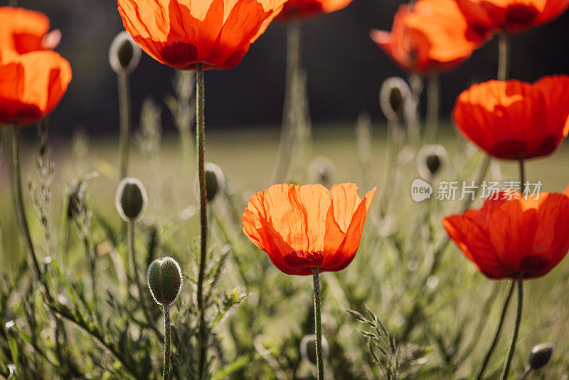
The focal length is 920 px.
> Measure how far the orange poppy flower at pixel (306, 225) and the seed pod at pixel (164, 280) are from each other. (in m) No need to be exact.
0.08 m.
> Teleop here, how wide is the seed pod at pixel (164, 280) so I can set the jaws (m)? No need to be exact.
0.02 m.
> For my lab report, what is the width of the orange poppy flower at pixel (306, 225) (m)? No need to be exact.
0.07 m.
